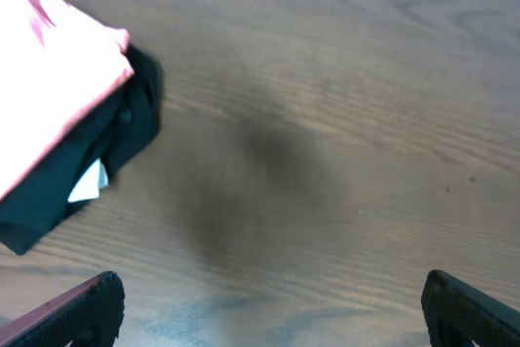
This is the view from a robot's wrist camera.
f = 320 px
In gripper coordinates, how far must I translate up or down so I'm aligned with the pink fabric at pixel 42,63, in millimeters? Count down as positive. -46
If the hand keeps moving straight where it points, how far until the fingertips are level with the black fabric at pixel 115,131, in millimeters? 211
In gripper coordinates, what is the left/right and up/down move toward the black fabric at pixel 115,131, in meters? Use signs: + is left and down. (0.143, 0.020)
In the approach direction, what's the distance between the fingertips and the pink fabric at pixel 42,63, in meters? 0.165
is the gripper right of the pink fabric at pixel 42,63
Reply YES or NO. YES
